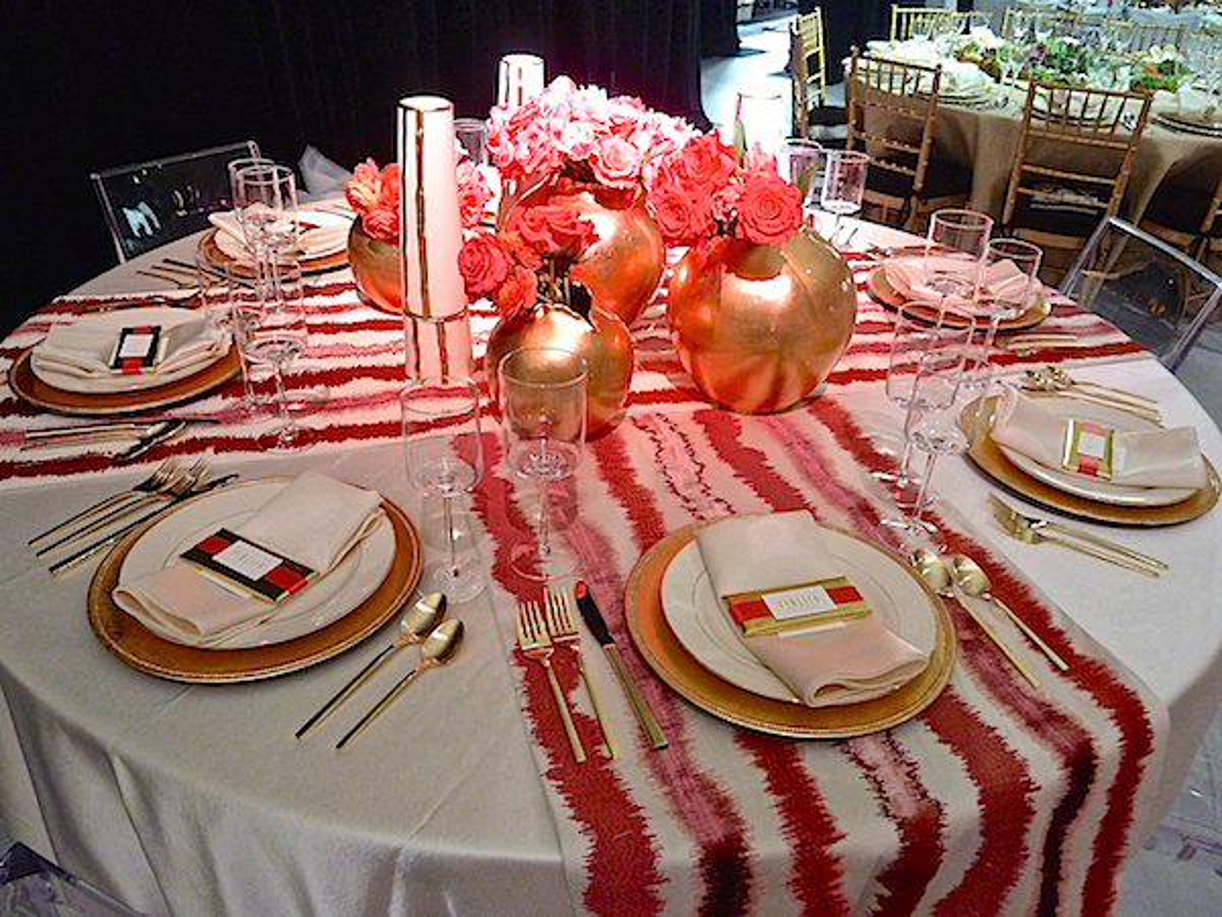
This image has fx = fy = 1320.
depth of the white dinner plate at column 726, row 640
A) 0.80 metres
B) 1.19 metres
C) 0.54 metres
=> B
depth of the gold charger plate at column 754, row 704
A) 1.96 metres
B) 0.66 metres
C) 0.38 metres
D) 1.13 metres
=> D
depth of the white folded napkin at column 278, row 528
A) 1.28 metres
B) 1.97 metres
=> A
